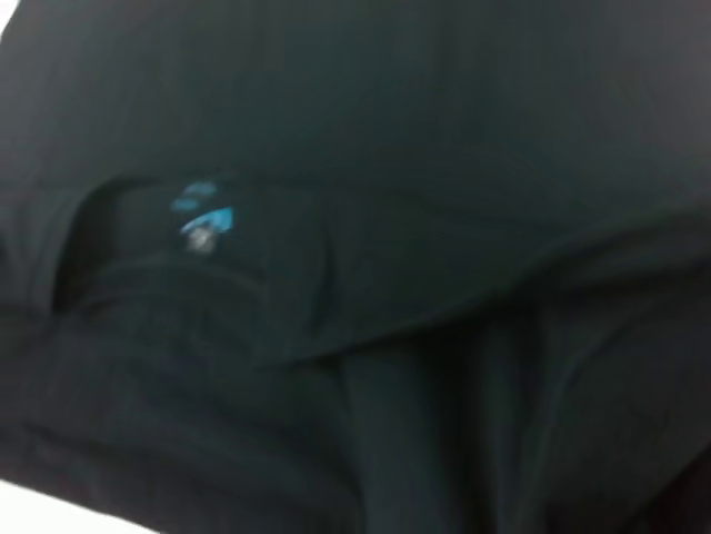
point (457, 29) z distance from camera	12.7 inches
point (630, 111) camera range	10.5 inches
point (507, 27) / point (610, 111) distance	2.8 inches
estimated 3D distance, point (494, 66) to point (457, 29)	1.3 inches
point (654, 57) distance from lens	10.6 inches
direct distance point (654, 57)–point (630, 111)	1.0 inches
